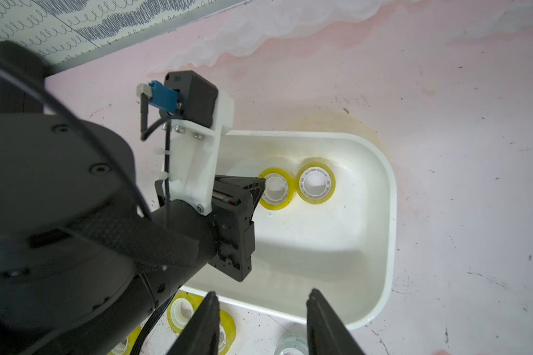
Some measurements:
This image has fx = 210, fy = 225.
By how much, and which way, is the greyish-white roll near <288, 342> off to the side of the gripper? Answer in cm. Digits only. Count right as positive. 3.2
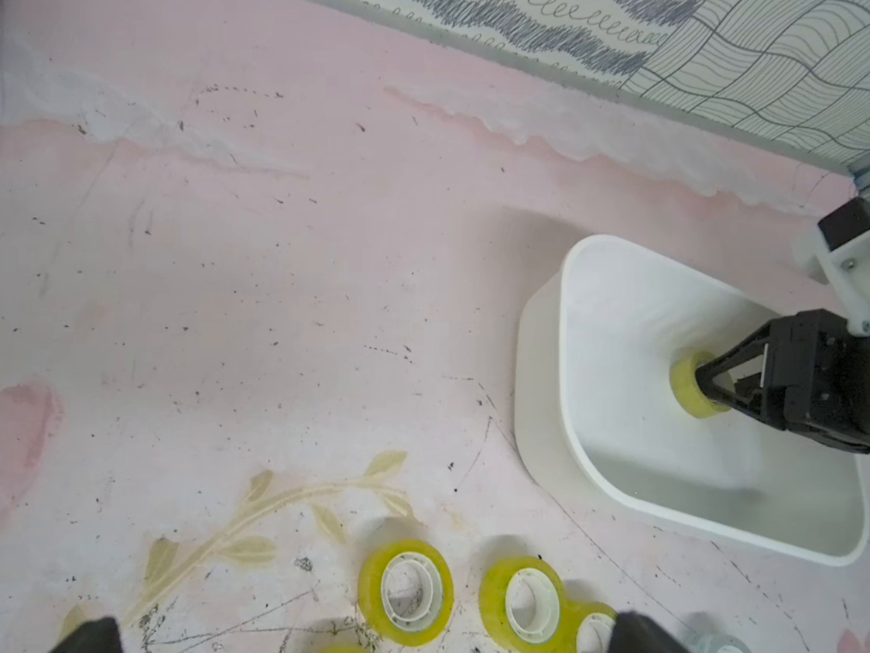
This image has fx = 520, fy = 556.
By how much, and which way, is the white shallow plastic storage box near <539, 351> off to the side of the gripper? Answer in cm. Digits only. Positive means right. 10.7
